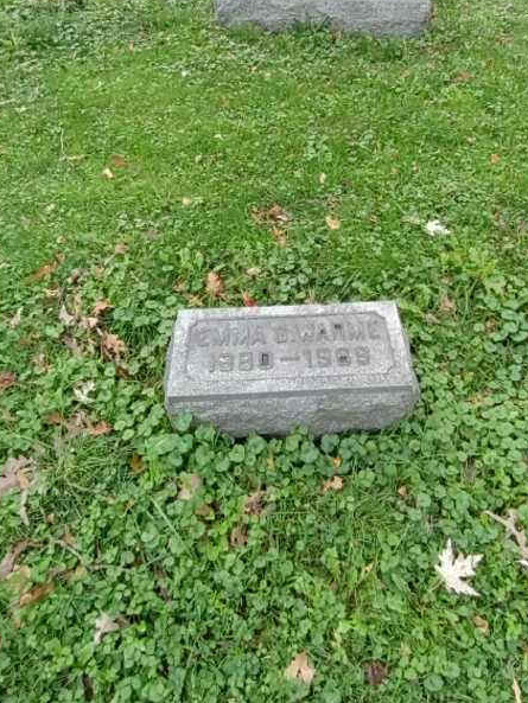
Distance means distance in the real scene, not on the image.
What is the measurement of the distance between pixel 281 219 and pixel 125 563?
6.45ft

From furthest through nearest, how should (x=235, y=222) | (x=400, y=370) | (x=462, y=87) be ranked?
1. (x=462, y=87)
2. (x=235, y=222)
3. (x=400, y=370)

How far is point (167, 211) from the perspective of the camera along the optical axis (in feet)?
11.5

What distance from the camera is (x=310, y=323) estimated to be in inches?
102

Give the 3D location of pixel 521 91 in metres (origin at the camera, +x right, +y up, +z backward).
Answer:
(2.04, 2.05, -4.41)

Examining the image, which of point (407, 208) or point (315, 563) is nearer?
point (315, 563)

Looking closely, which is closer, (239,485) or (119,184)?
(239,485)

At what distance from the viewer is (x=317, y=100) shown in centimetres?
436

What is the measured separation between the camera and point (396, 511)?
7.68 feet

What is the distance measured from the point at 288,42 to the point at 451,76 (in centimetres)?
151

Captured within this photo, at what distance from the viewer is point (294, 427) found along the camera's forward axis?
2.52 meters

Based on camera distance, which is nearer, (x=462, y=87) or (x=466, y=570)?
(x=466, y=570)

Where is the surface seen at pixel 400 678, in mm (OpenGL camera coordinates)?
(419, -958, -2001)

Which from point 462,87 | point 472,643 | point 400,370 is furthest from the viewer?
point 462,87

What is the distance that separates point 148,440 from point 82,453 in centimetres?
26

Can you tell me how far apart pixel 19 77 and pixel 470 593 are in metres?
4.91

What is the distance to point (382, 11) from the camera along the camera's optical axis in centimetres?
506

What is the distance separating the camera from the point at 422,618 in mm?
2101

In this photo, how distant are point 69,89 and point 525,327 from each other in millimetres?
3846

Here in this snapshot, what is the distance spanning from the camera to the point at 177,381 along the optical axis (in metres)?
2.45

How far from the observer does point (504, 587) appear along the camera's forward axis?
84.4 inches

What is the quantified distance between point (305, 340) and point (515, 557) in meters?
1.08

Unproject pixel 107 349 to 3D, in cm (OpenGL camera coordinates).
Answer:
(-71, 3, -290)
